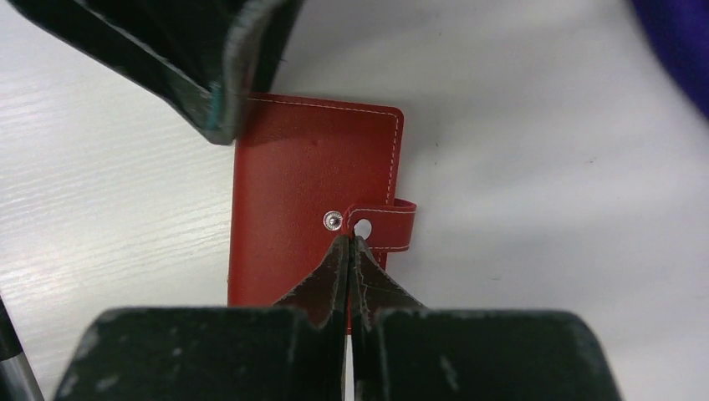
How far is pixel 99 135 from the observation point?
0.570ft

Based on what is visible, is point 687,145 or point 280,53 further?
point 687,145

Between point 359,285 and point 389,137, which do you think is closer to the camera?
point 359,285

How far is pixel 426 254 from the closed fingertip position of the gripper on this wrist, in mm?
54

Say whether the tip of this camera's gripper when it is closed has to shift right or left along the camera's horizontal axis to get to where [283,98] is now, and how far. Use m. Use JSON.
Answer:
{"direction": "left", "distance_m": 0.028}

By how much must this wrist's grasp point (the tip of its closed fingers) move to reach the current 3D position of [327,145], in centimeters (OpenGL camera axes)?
(-0.9, 4.1, -0.7)

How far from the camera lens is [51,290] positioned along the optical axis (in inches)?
7.30

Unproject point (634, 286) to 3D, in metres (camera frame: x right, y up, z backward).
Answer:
(0.150, -0.045, -0.190)

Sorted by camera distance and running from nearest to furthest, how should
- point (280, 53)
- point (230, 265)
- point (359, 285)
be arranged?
point (359, 285), point (280, 53), point (230, 265)

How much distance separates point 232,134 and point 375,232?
7.1 centimetres

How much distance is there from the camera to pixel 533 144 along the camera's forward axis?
6.99 inches

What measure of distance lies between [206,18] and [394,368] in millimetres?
96

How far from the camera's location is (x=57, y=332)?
0.189 metres

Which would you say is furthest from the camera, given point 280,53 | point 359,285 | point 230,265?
point 230,265

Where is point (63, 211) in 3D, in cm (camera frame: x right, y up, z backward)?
(-14.5, -0.5, -17.9)

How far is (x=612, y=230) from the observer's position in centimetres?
18.5

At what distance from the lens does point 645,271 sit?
0.189 meters

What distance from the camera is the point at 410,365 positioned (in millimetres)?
31

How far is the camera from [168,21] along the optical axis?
0.097 meters

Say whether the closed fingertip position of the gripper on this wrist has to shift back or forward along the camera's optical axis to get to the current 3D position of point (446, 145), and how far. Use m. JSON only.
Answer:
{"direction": "forward", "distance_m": 0.027}

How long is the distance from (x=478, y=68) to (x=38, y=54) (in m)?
0.207

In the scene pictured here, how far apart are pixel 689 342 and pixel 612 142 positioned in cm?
12.1

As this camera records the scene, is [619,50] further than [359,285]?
Yes

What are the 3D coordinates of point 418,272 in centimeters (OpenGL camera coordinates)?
(3.4, -3.7, -18.7)

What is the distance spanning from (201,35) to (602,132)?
18.3 cm

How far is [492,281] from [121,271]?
192 mm

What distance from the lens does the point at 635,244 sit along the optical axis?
187 millimetres
